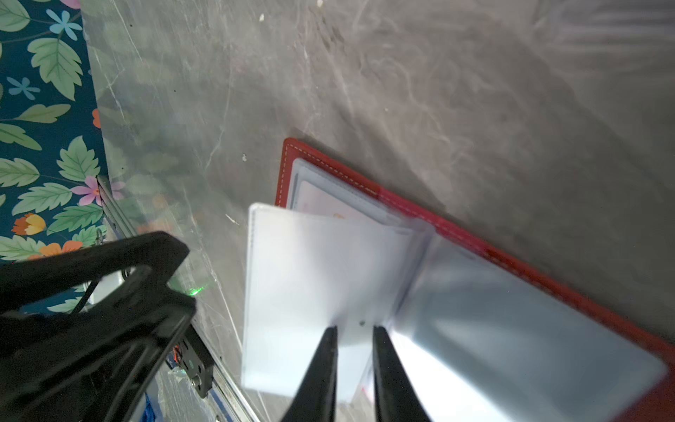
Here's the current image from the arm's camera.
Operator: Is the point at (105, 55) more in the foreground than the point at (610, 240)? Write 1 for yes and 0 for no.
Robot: 0
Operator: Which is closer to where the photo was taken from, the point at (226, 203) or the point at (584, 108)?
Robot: The point at (584, 108)
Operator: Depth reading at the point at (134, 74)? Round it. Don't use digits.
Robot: Nine inches
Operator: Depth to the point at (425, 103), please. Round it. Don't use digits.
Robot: Three inches
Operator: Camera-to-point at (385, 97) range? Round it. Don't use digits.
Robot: Four inches
